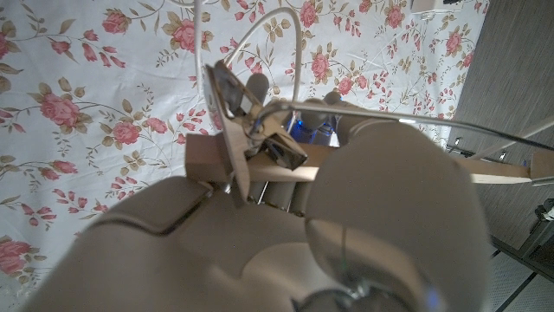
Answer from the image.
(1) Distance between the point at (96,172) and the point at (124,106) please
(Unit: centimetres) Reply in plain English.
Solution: The real-world distance between the point at (96,172) and the point at (124,106) is approximately 16.5 cm.
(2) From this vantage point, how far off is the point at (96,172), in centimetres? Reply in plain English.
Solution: The point at (96,172) lies at roughly 44.7 cm from the camera.
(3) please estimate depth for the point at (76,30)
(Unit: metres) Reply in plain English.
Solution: The camera sees the point at (76,30) at a depth of 0.345 m.
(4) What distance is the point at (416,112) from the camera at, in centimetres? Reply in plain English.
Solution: Seen from the camera, the point at (416,112) lies at a depth of 77.9 cm.
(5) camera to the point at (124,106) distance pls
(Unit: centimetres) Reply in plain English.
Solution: Along the camera's viewing axis, the point at (124,106) is 41.6 cm out.
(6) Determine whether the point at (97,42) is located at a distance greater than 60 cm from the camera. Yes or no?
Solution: no
